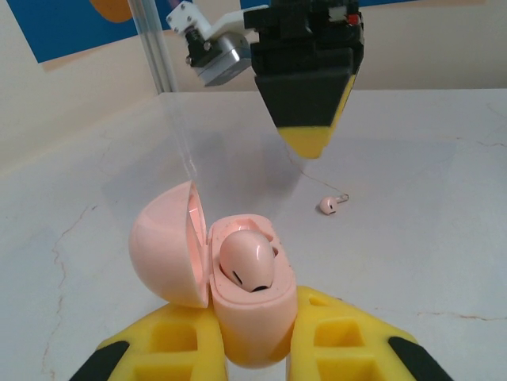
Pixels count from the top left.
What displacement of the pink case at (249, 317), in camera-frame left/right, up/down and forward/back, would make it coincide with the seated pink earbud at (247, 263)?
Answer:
left 0.0 inches; up 0.4 inches; forward 0.1 inches
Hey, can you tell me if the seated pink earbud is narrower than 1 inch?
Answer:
yes
